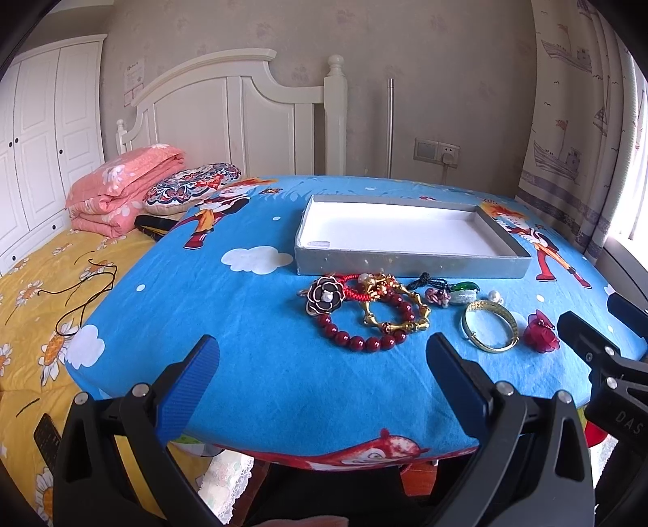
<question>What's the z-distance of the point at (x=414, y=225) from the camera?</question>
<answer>355 millimetres</answer>
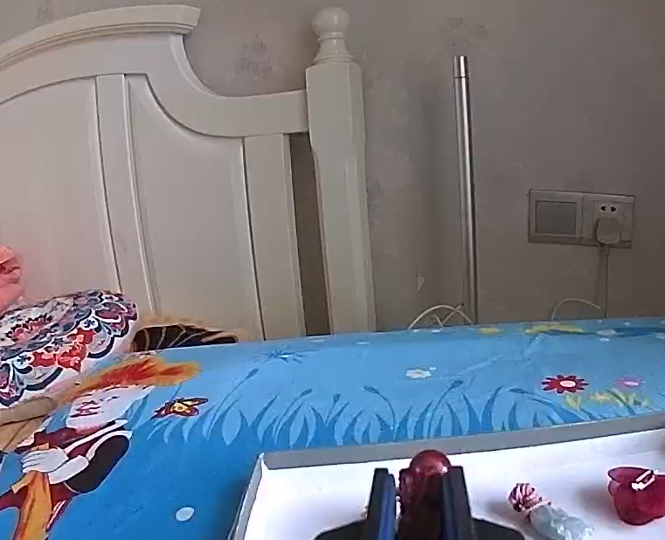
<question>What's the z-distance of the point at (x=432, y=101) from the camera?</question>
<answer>825 millimetres</answer>
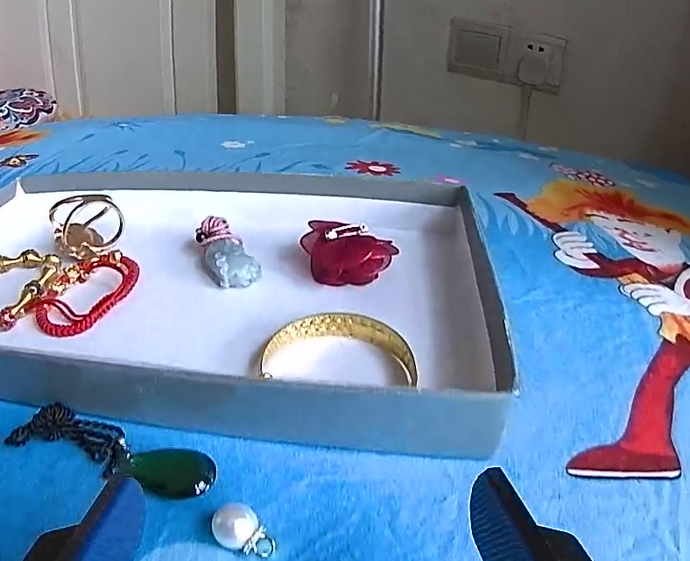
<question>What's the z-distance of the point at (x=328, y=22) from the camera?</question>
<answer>801 millimetres</answer>
